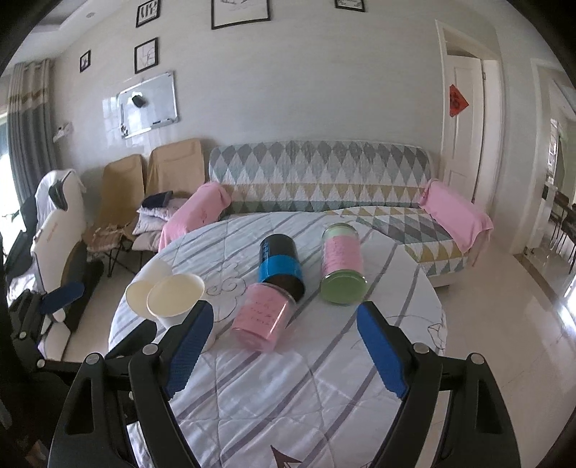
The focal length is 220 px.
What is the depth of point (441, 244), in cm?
95.3
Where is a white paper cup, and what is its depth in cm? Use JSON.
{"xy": [172, 298], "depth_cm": 21.3}
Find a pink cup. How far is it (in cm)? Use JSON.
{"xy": [266, 311], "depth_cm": 23.7}
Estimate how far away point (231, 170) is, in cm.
131.4
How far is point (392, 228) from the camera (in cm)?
113.0
